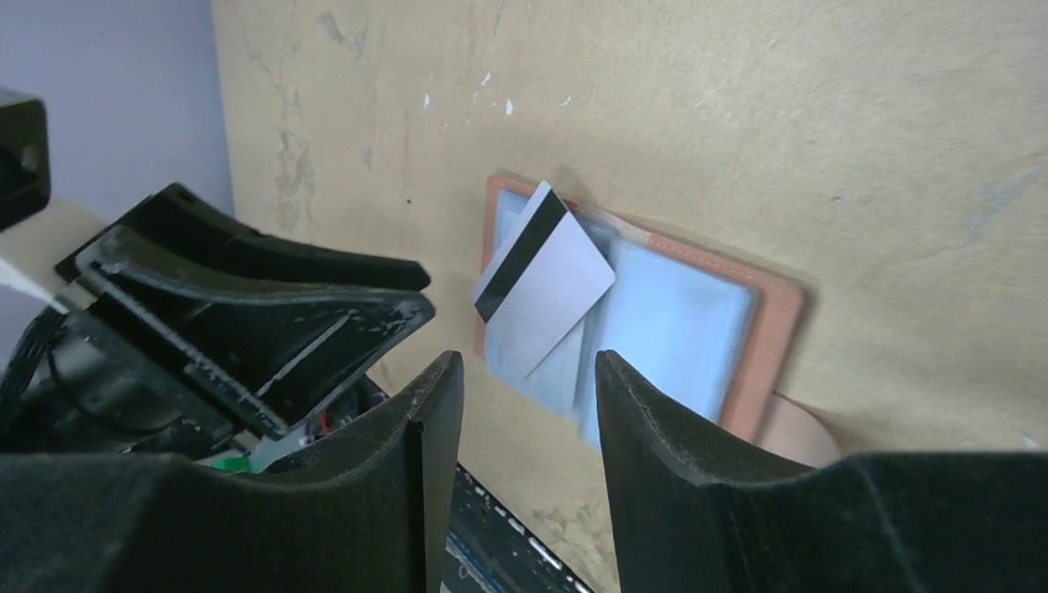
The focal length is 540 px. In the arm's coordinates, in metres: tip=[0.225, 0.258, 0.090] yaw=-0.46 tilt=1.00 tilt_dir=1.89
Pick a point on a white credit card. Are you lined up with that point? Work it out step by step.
White credit card: pixel (548, 277)
Where the gripper would land if lowered vertically: (676, 313)
Gap right in the picture ≈ -0.063 m
Gap up in the picture ≈ 0.004 m
Picture right, in the arm's axes = (cos(yaw), sin(yaw)) = (cos(-0.46), sin(-0.46)) = (0.896, -0.444)
Picture up, in the arm's axes = (-sin(yaw), cos(yaw)) = (0.444, 0.896)
Move = gap right × picture right + gap up × picture up = -0.063 × (0.896, -0.444) + 0.004 × (0.444, 0.896) = (-0.055, 0.032) m
New position = tip + move = (0.225, 0.258) + (-0.055, 0.032) = (0.170, 0.290) m
Length of the move = √((-0.055)² + 0.032²) = 0.064 m
Lined up (within 0.02 m)? 0.064 ≥ 0.02, so no
